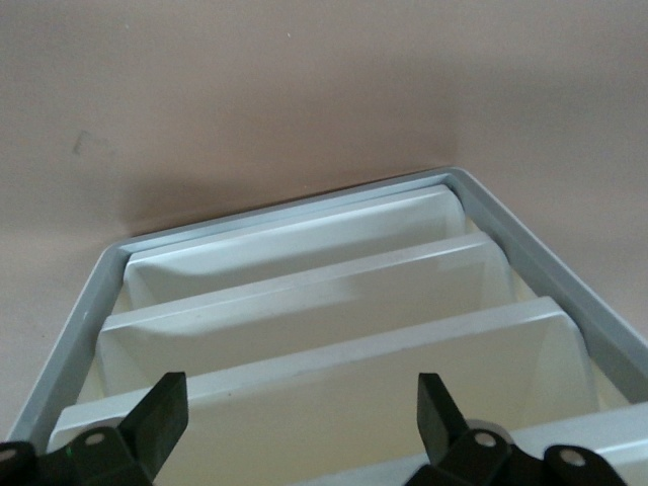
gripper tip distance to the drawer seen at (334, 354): 0.030 m
